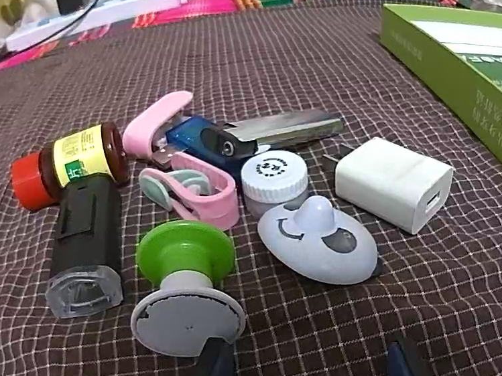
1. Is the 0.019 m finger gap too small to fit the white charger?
yep
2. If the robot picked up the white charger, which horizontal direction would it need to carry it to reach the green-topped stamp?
left
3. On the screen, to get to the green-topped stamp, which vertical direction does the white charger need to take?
down
